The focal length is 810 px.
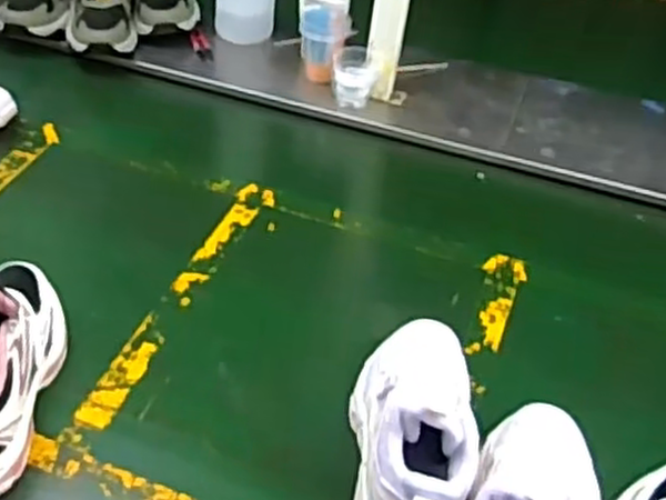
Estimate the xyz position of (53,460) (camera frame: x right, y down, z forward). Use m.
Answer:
(-0.246, 0.186, 0.693)

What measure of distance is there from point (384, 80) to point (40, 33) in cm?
53.2

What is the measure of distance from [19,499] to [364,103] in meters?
0.728

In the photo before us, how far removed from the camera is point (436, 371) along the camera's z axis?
2.350 feet

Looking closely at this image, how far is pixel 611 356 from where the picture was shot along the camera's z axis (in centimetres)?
87.8

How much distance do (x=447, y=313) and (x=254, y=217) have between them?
25.8cm

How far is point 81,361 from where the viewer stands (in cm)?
80.9

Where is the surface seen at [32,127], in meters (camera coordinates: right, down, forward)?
(-0.420, -0.172, 1.105)

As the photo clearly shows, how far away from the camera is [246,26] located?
130.2 cm

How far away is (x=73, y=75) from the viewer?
4.074 ft

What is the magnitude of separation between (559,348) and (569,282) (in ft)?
0.390

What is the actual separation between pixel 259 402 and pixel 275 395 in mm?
19

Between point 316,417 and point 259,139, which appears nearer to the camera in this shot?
point 316,417

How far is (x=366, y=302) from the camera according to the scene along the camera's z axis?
2.942ft

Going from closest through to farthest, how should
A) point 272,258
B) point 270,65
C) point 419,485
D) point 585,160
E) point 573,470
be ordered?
1. point 419,485
2. point 573,470
3. point 272,258
4. point 585,160
5. point 270,65

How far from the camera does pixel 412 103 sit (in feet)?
3.941

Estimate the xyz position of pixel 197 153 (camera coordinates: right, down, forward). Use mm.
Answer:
(-230, -162, 1357)

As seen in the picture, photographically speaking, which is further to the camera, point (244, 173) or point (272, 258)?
point (244, 173)

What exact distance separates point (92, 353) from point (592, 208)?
643 mm

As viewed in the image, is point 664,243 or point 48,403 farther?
point 664,243

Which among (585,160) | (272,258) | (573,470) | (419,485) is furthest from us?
(585,160)

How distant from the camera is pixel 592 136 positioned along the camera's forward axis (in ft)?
3.990

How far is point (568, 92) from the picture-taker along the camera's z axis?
4.246 feet
